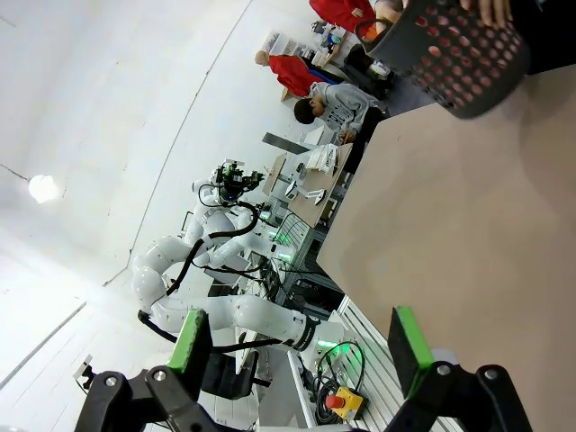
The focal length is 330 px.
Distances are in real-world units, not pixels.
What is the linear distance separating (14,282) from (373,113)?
426.2 cm

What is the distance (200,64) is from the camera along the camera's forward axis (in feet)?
13.646

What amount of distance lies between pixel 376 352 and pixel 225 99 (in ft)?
14.110

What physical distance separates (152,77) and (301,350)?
14.481 feet

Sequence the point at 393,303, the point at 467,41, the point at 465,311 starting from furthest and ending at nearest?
the point at 393,303 → the point at 465,311 → the point at 467,41

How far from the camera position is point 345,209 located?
118.0 cm

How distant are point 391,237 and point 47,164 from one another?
5.214 m

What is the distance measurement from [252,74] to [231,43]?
56.7cm

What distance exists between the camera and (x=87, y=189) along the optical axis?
4280mm

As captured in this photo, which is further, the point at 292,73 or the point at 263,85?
the point at 263,85

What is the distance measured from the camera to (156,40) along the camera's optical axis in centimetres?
389.7

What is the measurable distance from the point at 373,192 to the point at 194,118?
13.191ft

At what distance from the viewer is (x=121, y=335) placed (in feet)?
10.530

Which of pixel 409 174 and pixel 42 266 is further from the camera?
pixel 42 266

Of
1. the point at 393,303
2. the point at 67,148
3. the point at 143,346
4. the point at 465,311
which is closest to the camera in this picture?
the point at 465,311

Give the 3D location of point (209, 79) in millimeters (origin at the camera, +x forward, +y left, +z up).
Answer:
(4258, 1166, 2054)

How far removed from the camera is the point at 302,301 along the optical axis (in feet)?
8.798

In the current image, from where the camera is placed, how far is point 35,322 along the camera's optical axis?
95.85 inches

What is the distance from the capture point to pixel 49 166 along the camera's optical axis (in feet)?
13.119

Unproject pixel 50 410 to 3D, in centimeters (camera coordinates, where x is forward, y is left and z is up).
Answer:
(165.1, 179.8, -141.1)

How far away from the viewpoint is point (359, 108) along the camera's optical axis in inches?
108.31

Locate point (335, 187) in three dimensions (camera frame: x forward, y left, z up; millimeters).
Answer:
(2053, -286, 224)

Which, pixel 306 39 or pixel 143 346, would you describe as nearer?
pixel 143 346
